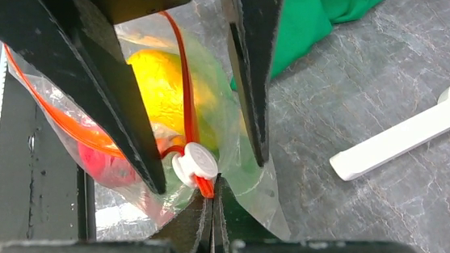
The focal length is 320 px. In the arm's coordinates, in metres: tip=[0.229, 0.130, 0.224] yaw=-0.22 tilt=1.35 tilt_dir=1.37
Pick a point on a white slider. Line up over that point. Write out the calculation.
White slider: at (197, 162)
Spot straight below the gripper: (214, 188)
Error right in the image ≈ -0.005 m
Error up in the image ≈ 0.002 m
Image right, in the arm's axes = (cos(yaw), sin(yaw)) = (cos(-0.22), sin(-0.22)) = (0.976, -0.218)
Image up, in the arm's axes = (-sin(yaw), cos(yaw)) = (0.218, 0.976)
Move = error right × image right + error up × image up = -0.005 × (0.976, -0.218) + 0.002 × (0.218, 0.976) = (-0.004, 0.003) m
Goal = tip + move = (0.229, 0.130) + (-0.004, 0.003) = (0.225, 0.133) m
Distance to move = √((-0.004)² + 0.003²) = 0.005 m
Lined up already (within 0.02 m)? 0.005 < 0.02, so yes
